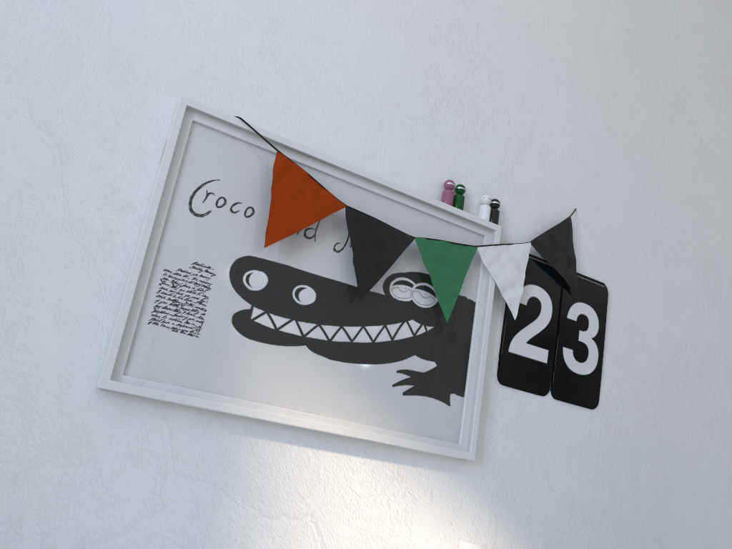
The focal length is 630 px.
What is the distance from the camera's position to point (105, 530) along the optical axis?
3.03 ft

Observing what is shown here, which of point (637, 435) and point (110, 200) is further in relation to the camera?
point (637, 435)

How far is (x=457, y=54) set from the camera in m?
1.42

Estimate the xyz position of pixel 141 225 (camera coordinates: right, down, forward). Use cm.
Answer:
(-36, -9, 101)

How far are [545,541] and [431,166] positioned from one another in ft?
2.69

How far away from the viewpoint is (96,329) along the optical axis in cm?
96

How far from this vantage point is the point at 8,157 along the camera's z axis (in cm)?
94

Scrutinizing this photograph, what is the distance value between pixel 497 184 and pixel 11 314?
0.99 metres

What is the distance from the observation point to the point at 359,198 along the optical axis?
121cm

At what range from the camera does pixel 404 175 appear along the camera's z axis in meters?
1.30

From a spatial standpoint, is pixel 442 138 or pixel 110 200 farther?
pixel 442 138

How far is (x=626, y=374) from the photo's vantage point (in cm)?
153

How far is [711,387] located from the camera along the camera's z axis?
1681mm

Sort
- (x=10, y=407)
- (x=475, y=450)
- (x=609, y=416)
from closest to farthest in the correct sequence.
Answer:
(x=10, y=407) < (x=475, y=450) < (x=609, y=416)

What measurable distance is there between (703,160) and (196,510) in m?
1.66

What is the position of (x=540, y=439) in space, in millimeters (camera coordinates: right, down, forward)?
(373, 342, 1358)

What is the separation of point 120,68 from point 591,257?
1.11 meters

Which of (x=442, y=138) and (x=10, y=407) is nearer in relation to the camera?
(x=10, y=407)

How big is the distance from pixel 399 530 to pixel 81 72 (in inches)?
37.5

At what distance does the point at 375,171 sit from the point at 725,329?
3.76ft

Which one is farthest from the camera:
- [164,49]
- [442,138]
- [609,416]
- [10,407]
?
[609,416]

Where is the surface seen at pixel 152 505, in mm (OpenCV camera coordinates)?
(-323, 341, 958)

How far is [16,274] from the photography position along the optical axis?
92cm
